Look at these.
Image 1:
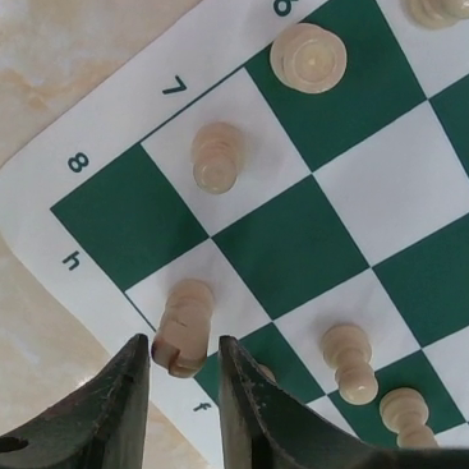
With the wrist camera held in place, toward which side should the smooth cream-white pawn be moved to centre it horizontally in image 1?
Left
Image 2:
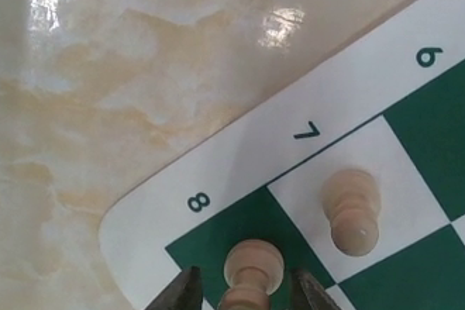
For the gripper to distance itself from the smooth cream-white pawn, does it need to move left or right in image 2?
Left
